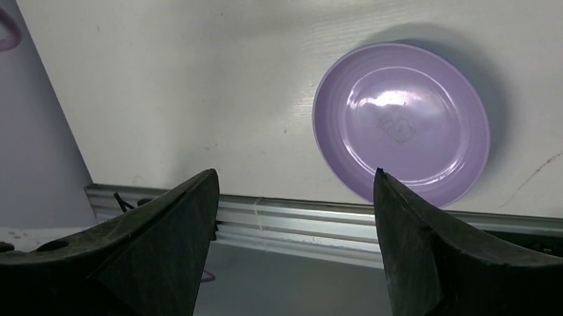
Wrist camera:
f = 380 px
Where would the lavender plate at pixel (398, 110) land, top or bottom, once the image is given a quarter-turn clockwise?
Answer: Bottom.
Suppose the lavender plate at pixel (398, 110) gets bumped leftward in the photo. Does that move it toward the centre?
Answer: Yes.
